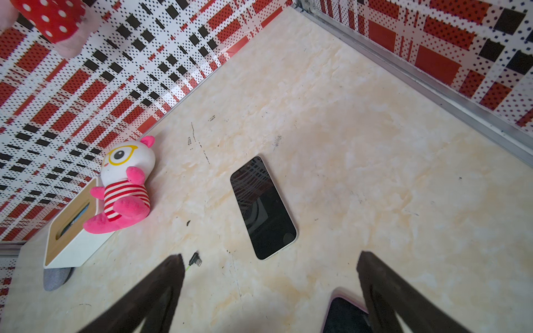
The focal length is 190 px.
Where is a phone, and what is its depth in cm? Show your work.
Location: (269, 223)
Endpoints: (240, 167), (279, 249)
Size in pixels = √((279 - 240)² + (249 - 167)²) = 91 px
True size ≈ 14.9 cm
Distance = focal length × true size / size in pixels = 190 × 14.9 / 91 = 31.1 cm
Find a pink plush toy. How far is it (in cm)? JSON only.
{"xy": [128, 163], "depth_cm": 40.1}
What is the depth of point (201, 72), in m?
0.55
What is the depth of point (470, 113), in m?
0.26
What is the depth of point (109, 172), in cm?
39.7
